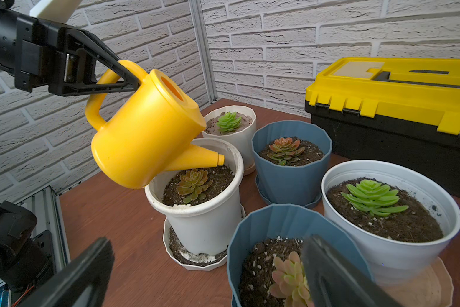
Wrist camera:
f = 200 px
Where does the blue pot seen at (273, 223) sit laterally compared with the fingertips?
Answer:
9 cm to the right.
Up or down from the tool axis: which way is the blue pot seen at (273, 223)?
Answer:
Down.
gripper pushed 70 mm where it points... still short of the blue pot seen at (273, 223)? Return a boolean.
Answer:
True
